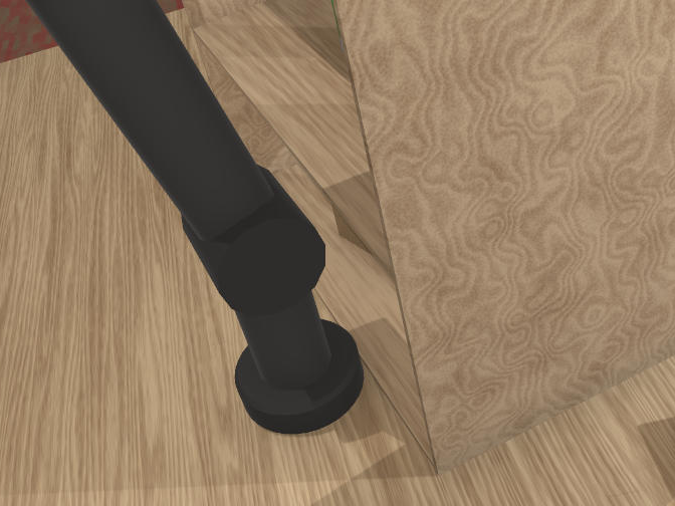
Is point 81,89 less than 0.8 m out from the lens?
Answer:
No
Which is closest to the camera between point 116,137 and point 448,204?
Answer:
Point 448,204
what depth is point 84,63 at
Answer:
Roughly 0.515 m
Given point 429,122 and point 1,106, return the one farther from the camera.
Answer:
Point 1,106
